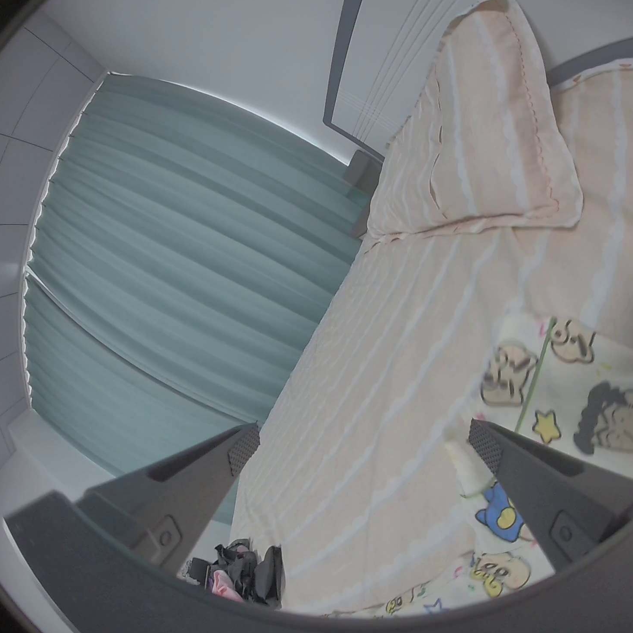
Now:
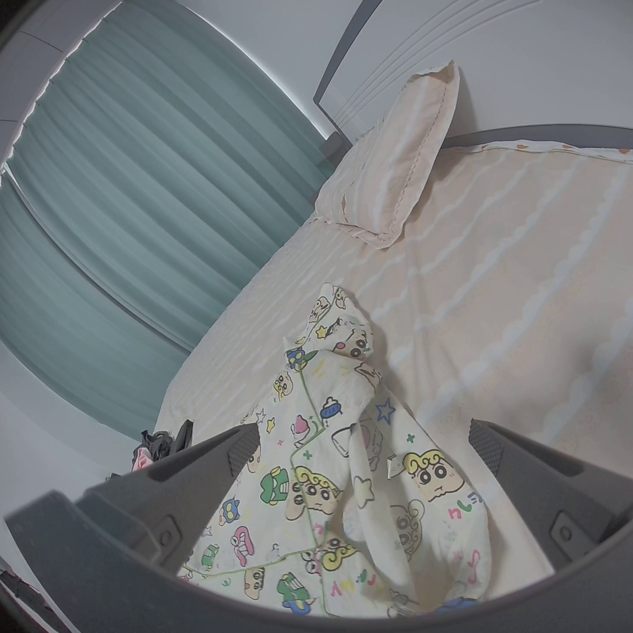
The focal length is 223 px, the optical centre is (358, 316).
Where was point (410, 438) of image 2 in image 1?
out of view
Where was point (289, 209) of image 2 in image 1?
[334, 250]
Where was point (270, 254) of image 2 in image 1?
[326, 304]
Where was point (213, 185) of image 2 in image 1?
[244, 245]
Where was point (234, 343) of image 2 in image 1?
[314, 431]
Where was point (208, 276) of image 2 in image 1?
[262, 344]
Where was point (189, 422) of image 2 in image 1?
[276, 548]
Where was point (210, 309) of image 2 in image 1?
[274, 378]
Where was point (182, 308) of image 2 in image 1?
[242, 383]
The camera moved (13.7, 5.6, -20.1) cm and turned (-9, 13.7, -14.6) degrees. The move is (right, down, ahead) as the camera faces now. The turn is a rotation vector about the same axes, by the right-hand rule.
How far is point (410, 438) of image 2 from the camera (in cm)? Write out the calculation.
Match in image 1: out of view, so can't triangulate
Depth ~ 17.0 cm
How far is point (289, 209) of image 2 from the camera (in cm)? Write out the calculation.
Match in image 1: (334, 250)
Lens distortion: too large to triangulate
Depth ~ 136.9 cm
